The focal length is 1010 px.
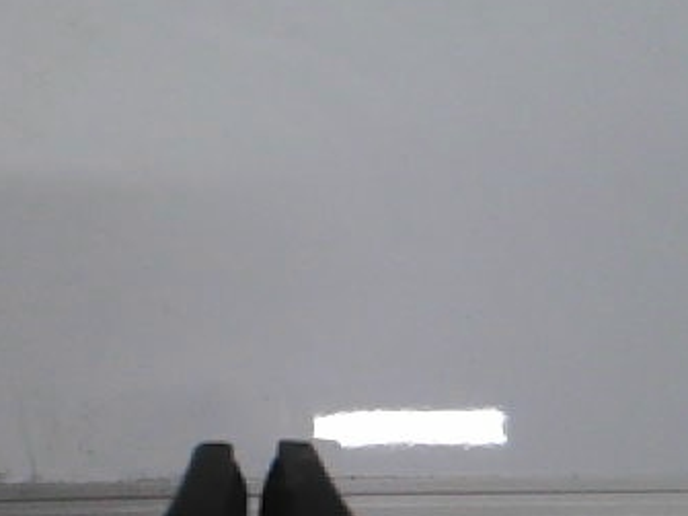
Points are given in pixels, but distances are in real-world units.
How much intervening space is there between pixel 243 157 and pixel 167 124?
1.5 cm

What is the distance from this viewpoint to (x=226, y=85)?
17.7cm

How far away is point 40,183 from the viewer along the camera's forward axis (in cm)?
17.3

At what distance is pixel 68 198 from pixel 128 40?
1.19 inches

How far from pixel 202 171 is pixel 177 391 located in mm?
38

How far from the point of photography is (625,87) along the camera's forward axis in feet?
0.63

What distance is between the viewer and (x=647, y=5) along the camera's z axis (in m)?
0.19

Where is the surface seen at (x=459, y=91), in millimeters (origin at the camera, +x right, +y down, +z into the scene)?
(21, -30, 187)

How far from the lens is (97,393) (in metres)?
0.17

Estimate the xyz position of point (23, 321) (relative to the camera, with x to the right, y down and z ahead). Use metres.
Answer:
(-0.055, 0.011, 0.171)

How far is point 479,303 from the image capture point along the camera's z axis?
18.2cm

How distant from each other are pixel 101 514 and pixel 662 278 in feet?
0.35

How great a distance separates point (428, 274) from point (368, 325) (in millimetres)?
15

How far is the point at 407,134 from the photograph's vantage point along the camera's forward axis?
185 mm

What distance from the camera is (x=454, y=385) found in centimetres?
17.6

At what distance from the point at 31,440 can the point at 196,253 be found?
0.04 meters

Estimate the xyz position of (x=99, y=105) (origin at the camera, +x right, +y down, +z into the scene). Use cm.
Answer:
(-4.3, -2.7, 17.5)

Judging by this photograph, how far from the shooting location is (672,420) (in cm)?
17.9
